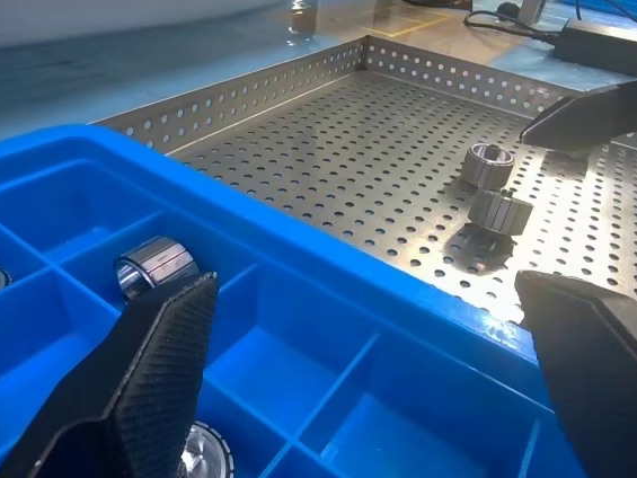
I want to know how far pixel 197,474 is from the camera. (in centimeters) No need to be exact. Approximately 13 cm
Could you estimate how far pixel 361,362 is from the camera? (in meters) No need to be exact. Approximately 0.15 m
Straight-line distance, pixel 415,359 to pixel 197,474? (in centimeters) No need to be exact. Approximately 8 cm
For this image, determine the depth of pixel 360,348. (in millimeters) Approximately 160 mm
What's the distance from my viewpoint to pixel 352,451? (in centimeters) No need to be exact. Approximately 15 cm
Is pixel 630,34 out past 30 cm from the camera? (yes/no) Yes
